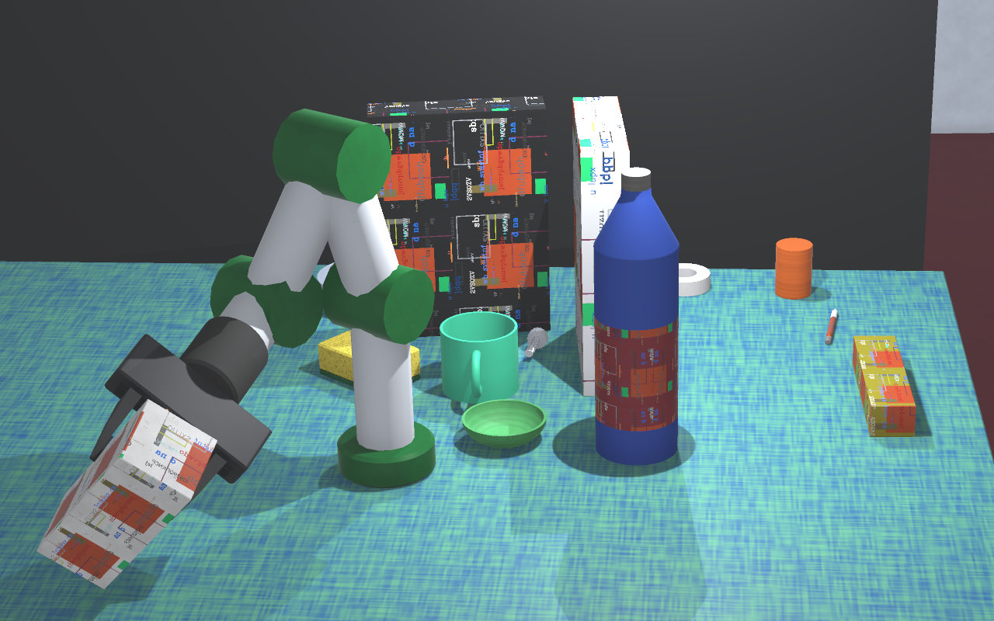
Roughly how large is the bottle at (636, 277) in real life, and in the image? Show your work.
Real size ≈ 31.8 cm
Endpoints: (636, 168), (636, 465)
Apparent size = 465 - 168 = 297 px
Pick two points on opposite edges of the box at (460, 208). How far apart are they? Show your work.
Real size ≈ 25.9 cm
Endpoints: (456, 99), (465, 312)
Apparent size = sqrt((465 - 456)^2 + (312 - 99)^2) = 213 px
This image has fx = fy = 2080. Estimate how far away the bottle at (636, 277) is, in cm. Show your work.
Depth = focal length * real size / apparent size = 2080 * 31.8 / 297 = 222.7 cm
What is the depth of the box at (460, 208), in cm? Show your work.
Depth = focal length * real size / apparent size = 2080 * 25.9 / 213 = 252.9 cm
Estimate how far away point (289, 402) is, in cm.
236.1
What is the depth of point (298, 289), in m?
2.086
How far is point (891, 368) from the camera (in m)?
2.312
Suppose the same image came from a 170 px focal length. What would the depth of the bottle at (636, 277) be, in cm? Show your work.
Depth = focal length * real size / apparent size = 170 * 31.8 / 297 = 18.2 cm
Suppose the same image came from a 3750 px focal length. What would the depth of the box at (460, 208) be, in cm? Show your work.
Depth = focal length * real size / apparent size = 3750 * 25.9 / 213 = 456.0 cm
